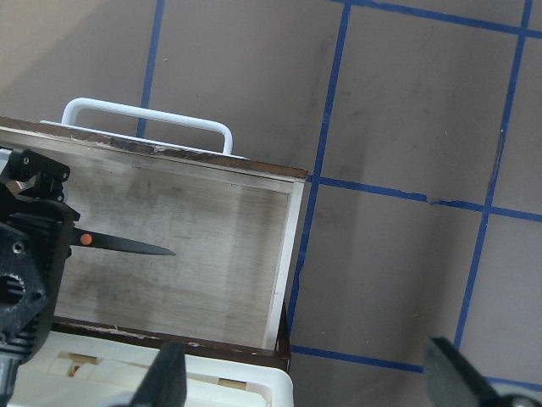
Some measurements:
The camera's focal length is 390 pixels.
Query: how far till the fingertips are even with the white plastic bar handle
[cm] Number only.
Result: 23.1
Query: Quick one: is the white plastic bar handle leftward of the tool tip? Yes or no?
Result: yes
